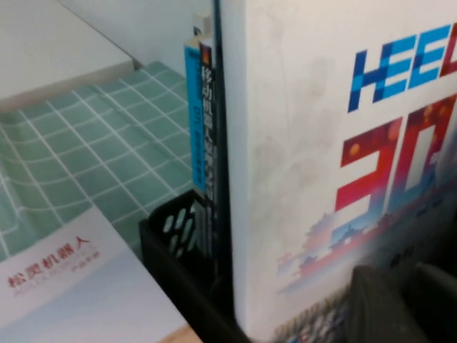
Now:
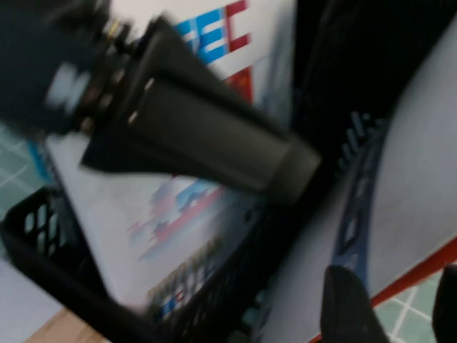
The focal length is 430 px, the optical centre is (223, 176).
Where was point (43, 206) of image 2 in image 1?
[184, 210]
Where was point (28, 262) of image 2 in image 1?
[162, 264]
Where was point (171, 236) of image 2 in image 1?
[314, 274]
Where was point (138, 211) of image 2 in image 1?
[290, 243]
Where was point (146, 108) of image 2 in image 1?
moved
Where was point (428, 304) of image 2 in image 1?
out of view
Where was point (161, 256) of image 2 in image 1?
[299, 293]
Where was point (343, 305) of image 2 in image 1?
on the gripper
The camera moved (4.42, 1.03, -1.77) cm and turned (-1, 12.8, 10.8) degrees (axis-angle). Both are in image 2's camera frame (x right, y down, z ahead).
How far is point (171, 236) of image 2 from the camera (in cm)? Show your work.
In image 1: (314, 274)
Lens distortion: small
Corrected for the turn = (314, 274) rotated by (1, -12.8, -10.8) degrees = (232, 254)
Disparity in x = 232 - 171 = 61 px
Pixels from centre = 232 - 223 = 9 px
Depth = (focal length * move right - pixels from centre * move ahead) / disparity = (430 * 4.42 - 9 * (-1.77)) / 61 = (1900.6 - (-15.93)) / 61 = 1916.53 / 61 = 31.4 cm
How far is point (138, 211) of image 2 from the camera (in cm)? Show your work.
In image 1: (290, 243)
Lens distortion: small
Corrected for the turn = (290, 243) rotated by (1, -12.8, -10.8) degrees = (204, 230)
Disparity in x = 204 - 138 = 66 px
Pixels from centre = 204 - 223 = -19 px
Depth = (focal length * move right - pixels from centre * move ahead) / disparity = (430 * 4.42 - (-19) * (-1.77)) / 66 = (1900.6 - 33.63) / 66 = 1866.97 / 66 = 28.3 cm
